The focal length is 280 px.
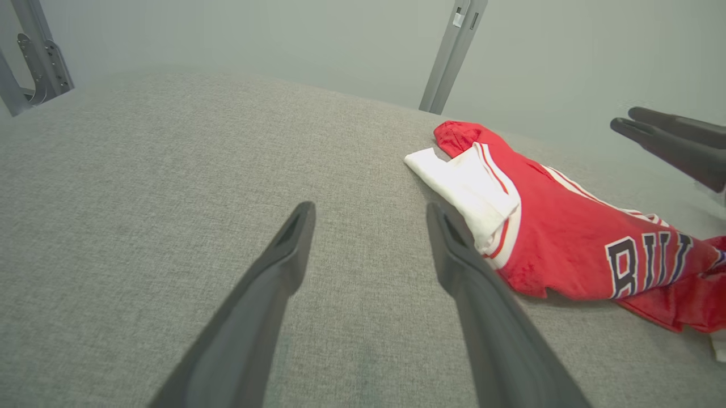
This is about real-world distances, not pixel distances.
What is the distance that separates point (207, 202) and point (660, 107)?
1112 millimetres

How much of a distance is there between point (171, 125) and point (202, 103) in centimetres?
5.6

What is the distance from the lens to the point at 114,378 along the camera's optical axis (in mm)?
123

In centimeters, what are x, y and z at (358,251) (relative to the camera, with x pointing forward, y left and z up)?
(19.7, 0.3, -4.0)

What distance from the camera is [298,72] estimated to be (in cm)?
70.6

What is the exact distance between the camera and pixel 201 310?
151 millimetres

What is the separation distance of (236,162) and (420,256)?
171mm

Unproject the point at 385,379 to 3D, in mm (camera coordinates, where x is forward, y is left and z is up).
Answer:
(147, -13, -100)

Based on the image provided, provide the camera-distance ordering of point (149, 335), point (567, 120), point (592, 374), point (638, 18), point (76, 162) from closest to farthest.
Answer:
point (149, 335)
point (592, 374)
point (76, 162)
point (638, 18)
point (567, 120)

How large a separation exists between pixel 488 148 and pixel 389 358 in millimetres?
234

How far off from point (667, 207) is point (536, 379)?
0.500 metres

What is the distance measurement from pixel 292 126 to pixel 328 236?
0.507 ft

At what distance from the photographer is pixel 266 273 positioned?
0.239 feet

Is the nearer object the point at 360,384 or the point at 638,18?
the point at 360,384

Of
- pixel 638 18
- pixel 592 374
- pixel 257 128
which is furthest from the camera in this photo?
pixel 638 18

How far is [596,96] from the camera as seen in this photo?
0.727 m

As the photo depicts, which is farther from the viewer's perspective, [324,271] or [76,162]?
[76,162]

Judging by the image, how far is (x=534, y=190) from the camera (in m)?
0.239

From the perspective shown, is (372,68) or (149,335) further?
(372,68)

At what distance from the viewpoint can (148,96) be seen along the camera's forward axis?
0.993 feet

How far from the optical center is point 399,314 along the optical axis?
17.2 cm

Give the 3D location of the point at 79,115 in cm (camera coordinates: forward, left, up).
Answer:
(25.5, 27.4, 7.6)

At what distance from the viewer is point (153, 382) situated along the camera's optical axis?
0.126m
